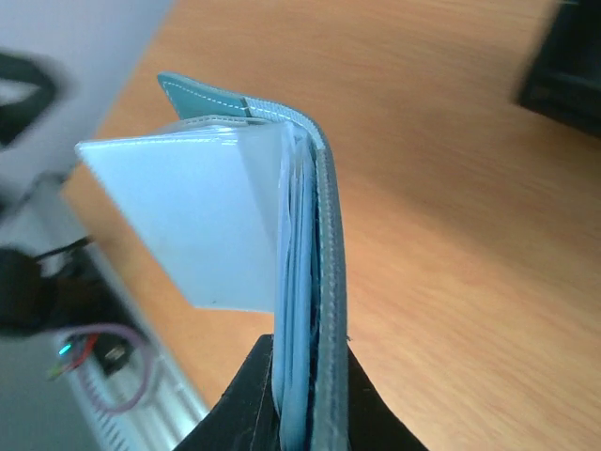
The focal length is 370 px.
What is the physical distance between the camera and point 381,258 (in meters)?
0.304

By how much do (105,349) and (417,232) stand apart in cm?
38.1

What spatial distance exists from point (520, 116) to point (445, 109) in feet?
0.186

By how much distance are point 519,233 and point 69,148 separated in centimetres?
70.3

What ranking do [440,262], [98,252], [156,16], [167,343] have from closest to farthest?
[440,262] → [167,343] → [98,252] → [156,16]

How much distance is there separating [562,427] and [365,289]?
0.150 meters

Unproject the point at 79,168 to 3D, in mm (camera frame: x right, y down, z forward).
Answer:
(-351, -87, 589)

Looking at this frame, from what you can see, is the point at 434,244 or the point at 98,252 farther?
the point at 98,252

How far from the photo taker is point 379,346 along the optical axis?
0.943 feet

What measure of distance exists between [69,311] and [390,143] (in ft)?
1.286

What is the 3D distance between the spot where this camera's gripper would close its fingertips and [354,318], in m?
0.218

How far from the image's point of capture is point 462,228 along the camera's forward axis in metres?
0.278

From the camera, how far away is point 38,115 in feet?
0.542

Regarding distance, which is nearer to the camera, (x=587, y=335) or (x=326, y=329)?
(x=326, y=329)

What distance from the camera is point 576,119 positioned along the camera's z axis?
23.2cm

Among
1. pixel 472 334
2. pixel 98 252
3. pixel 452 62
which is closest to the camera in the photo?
pixel 472 334

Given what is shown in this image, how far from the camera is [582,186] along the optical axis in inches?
9.70

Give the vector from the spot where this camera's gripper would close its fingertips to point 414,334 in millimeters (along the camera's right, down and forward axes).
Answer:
(87, 50, 181)

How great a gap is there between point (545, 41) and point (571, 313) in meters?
0.171

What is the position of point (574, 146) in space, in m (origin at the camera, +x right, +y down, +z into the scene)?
(0.193, -0.053, 0.254)

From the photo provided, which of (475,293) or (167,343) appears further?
(167,343)

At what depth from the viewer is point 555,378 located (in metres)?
0.229

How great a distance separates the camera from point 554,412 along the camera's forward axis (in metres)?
0.225

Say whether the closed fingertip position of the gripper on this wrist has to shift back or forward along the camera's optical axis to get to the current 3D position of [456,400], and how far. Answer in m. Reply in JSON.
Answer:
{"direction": "forward", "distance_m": 0.157}

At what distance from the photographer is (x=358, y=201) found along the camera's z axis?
12.89 inches

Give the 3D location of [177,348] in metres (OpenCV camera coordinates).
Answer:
(-0.128, 0.133, 0.391)

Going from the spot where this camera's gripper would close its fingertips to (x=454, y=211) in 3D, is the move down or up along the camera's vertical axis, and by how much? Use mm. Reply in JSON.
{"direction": "up", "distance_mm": 42}
